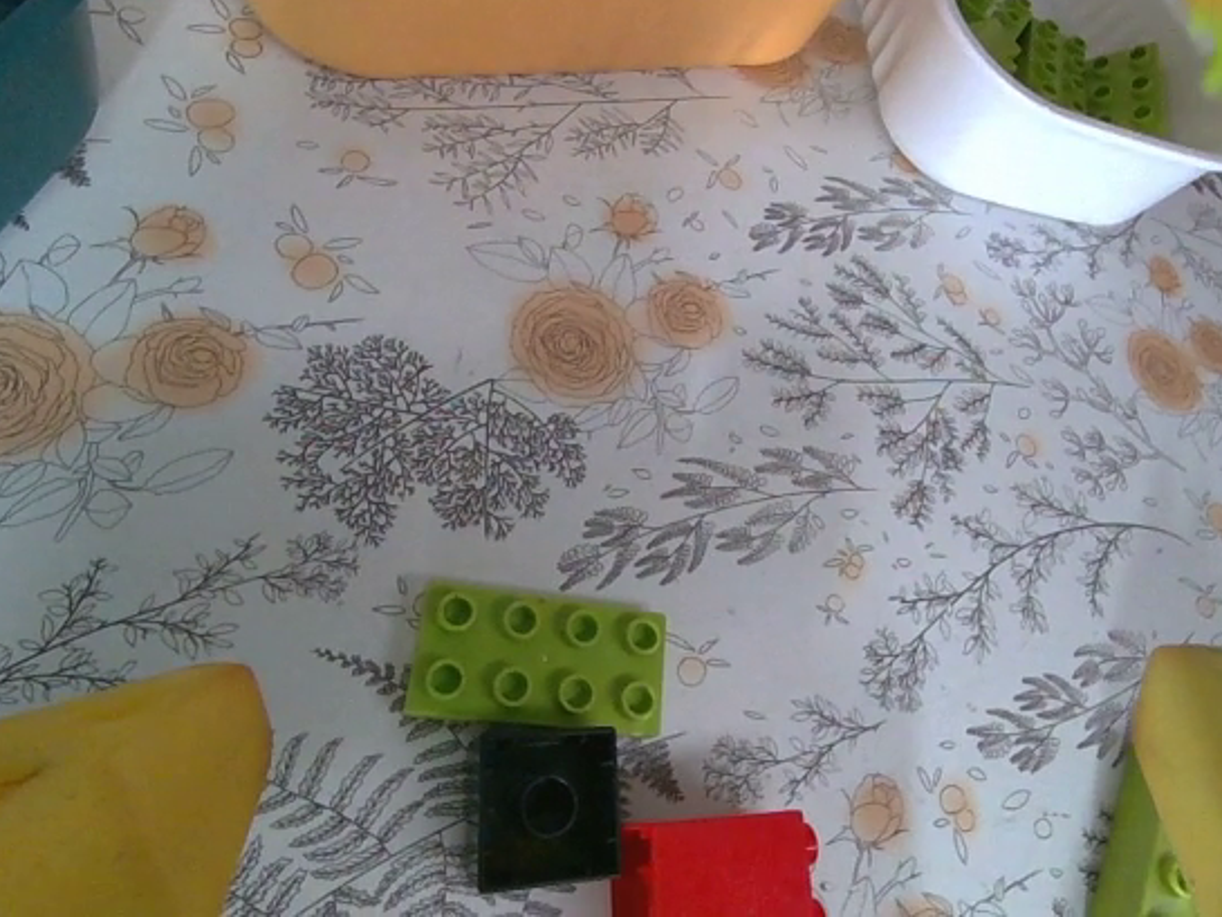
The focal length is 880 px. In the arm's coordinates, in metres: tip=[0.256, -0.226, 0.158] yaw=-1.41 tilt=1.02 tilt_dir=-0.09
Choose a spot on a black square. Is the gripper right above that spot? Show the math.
Black square: at (548, 806)
Where the gripper would land: (490, 792)
Error right in the image: about 0.014 m
Error up in the image: about -0.003 m
Image right, in the arm's axes = (cos(yaw), sin(yaw)) = (cos(-1.41), sin(-1.41)) = (0.160, -0.987)
Image up, in the arm's axes = (-sin(yaw), cos(yaw)) = (0.987, 0.160)
Move = error right * image right + error up * image up = 0.014 * (0.160, -0.987) + (-0.003) * (0.987, 0.160) = (-0.001, -0.014) m
Target = tip + move = (0.256, -0.226) + (-0.001, -0.014) = (0.255, -0.240) m
Distance to move = sqrt((-0.001)^2 + (-0.014)^2) = 0.014 m
Lined up (within 0.02 m)? 0.014 < 0.02, so yes
